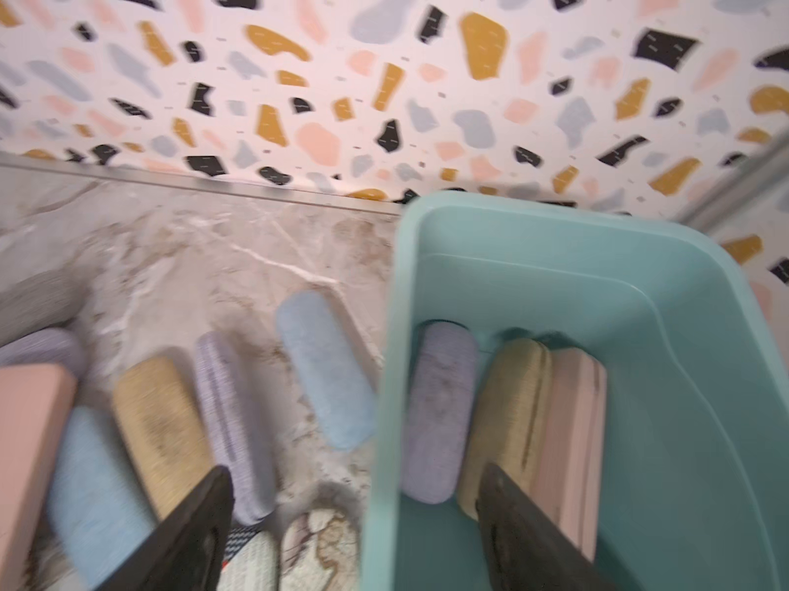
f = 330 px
Horizontal alignment with the pink case at <564, 493> requires moving which way, left or right? -> right
Compute the depth of the pink case at <564, 493> in camera coordinates. -> approx. 23.7 centimeters
